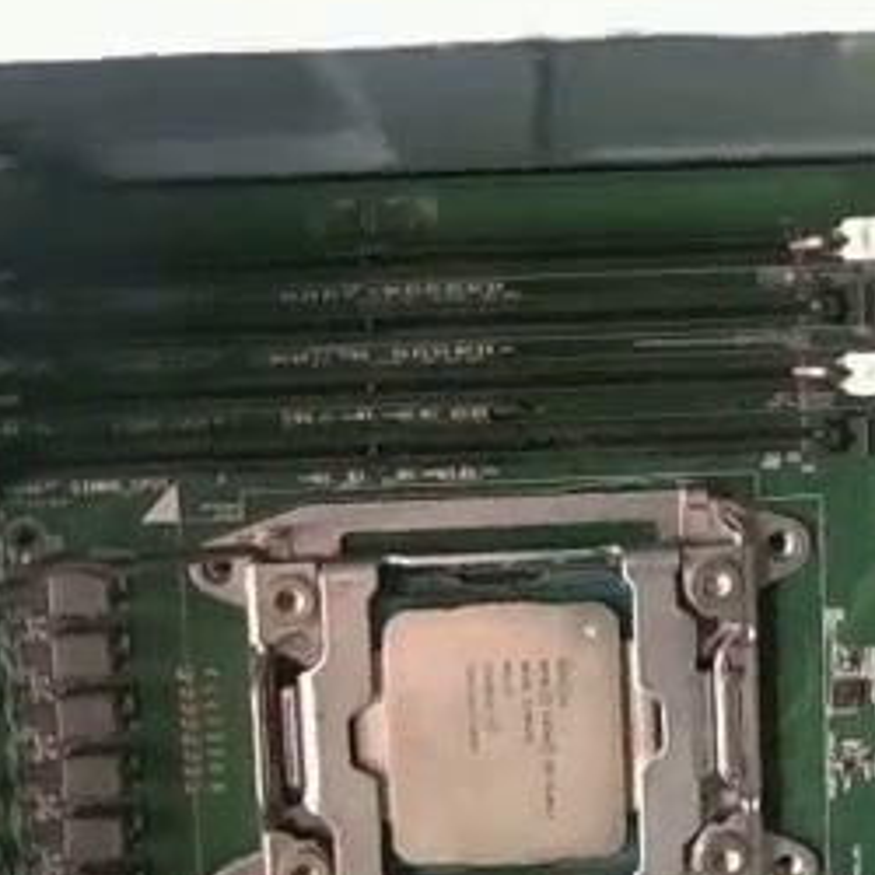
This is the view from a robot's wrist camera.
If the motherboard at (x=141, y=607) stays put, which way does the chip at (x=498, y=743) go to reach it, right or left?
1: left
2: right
1

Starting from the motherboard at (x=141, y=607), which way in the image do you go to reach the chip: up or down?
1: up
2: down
2

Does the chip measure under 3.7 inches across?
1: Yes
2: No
1

